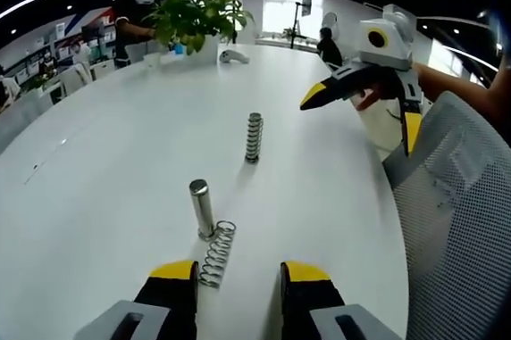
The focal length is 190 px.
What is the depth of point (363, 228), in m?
0.15
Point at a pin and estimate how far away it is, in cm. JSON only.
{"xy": [201, 208], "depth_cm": 11.6}
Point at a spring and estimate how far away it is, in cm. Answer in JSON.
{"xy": [213, 254], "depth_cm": 13.6}
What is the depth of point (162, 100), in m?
0.36
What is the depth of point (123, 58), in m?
0.98
